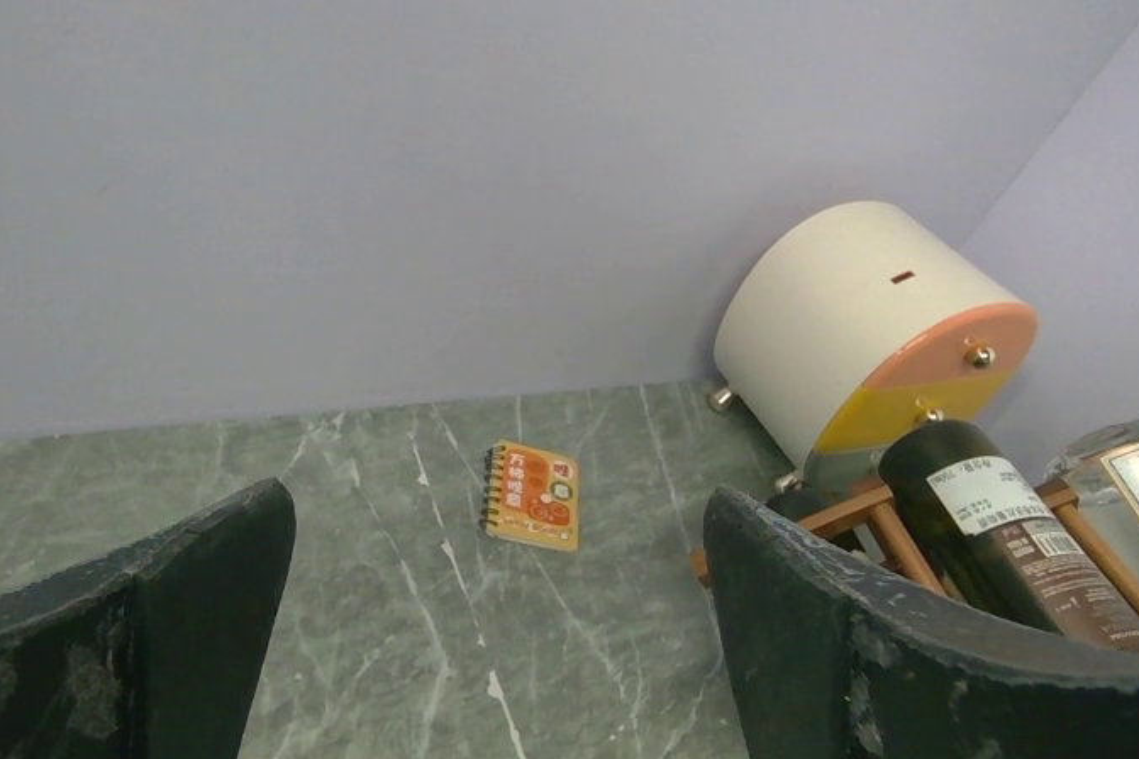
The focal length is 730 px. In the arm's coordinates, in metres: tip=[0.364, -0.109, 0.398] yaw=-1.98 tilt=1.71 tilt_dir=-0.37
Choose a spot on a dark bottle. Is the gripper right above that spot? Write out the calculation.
Dark bottle: at (988, 532)
Where the gripper would land: below the image
Error right in the image: about 0.314 m
Error up in the image: about 0.163 m
Image right, in the arm's axes = (cos(yaw), sin(yaw)) = (cos(-1.98), sin(-1.98)) = (-0.398, -0.917)
Image up, in the arm's axes = (-sin(yaw), cos(yaw)) = (0.917, -0.398)
Move = error right * image right + error up * image up = 0.314 * (-0.398, -0.917) + 0.163 * (0.917, -0.398) = (0.024, -0.353) m
Goal = tip + move = (0.364, -0.109) + (0.024, -0.353) = (0.388, -0.462) m
Length of the move = sqrt(0.024^2 + (-0.353)^2) = 0.354 m
Lined up (within 0.02 m)? 0.354 >= 0.02, so no
